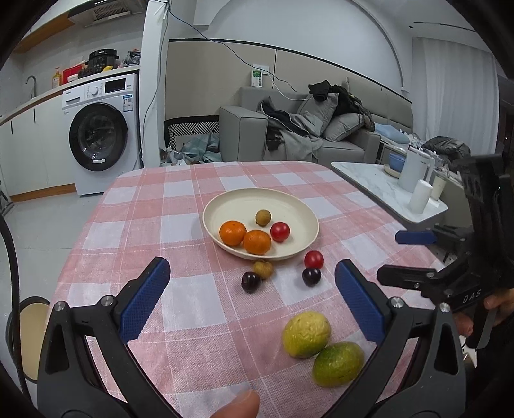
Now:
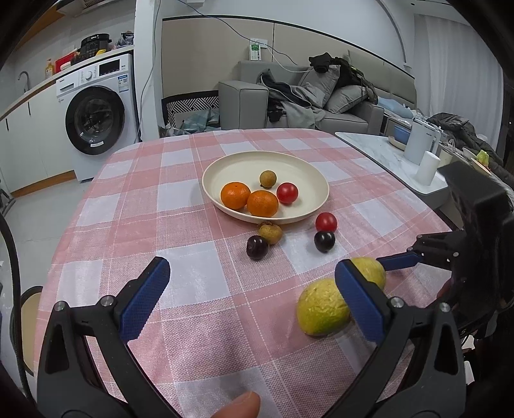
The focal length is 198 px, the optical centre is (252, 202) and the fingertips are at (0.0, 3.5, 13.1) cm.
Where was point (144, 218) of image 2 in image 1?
[148, 248]
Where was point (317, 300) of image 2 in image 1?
[299, 328]
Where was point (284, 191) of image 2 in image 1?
[277, 230]
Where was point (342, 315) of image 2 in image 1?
[320, 341]
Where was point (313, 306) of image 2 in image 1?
[295, 333]
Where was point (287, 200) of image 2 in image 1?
[279, 238]
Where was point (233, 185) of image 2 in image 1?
[230, 224]
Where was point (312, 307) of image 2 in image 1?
[295, 334]
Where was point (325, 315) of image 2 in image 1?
[306, 341]
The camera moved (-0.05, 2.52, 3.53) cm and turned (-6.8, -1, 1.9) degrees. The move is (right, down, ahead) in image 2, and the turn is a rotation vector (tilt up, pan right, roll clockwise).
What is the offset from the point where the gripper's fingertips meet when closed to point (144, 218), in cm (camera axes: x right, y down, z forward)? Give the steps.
In image 1: (148, 248)
Lens distortion: too large to triangulate
Depth by eye: about 30.4 cm
Right of the camera: about -18.5 cm
Down from the camera: about 2.7 cm
From the fingertips = (right, down, depth) - fingertips = (-18.5, 2.7, 30.4) - (0.0, 3.5, 13.1) = (-18.5, -0.8, 17.3) cm
Between the fingers? no
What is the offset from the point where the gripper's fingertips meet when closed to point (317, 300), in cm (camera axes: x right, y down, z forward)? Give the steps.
In image 1: (299, 328)
Lens distortion: too large to triangulate
Depth by eye: about 15.3 cm
Right of the camera: about 5.8 cm
Down from the camera: about 8.6 cm
From the fingertips = (right, down, depth) - fingertips = (5.8, 8.6, 15.3) - (0.0, 3.5, 13.1) = (5.8, 5.1, 2.2) cm
Between the fingers? no
